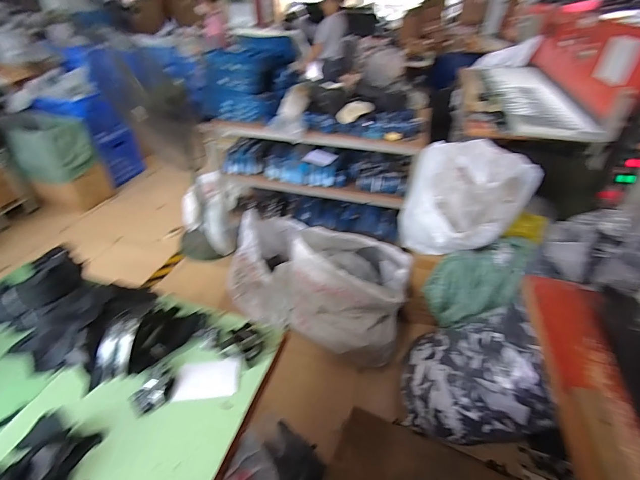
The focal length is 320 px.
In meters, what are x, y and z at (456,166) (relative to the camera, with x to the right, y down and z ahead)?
(0.542, -0.293, 1.281)

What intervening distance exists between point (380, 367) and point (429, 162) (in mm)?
1073

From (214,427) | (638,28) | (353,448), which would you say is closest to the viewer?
(214,427)

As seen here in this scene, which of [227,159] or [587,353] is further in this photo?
[227,159]

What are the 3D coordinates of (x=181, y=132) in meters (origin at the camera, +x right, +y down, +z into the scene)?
(-0.893, -0.694, 2.079)

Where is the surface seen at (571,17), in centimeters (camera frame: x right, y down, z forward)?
(145.6, -129.2, 186.4)

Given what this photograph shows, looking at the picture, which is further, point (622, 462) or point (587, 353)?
point (587, 353)

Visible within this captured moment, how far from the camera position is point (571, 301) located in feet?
2.27

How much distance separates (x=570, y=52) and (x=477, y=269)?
4.649 ft

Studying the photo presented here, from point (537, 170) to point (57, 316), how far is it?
67.93 inches

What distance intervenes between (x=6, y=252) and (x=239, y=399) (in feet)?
7.64

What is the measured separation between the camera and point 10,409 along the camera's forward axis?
2.539ft

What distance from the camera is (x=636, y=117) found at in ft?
3.57

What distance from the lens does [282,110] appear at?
1557 millimetres

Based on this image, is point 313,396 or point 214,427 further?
point 313,396

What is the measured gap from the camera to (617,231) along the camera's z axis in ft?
3.11

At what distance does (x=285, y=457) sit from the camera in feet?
3.97

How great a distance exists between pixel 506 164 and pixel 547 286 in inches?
30.23

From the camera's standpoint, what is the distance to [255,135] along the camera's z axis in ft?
5.38

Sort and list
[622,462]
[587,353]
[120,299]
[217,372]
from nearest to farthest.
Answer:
[622,462] → [587,353] → [217,372] → [120,299]

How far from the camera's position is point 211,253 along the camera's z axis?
2.26m

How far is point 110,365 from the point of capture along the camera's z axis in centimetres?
83.6

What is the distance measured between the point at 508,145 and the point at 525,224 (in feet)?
1.25
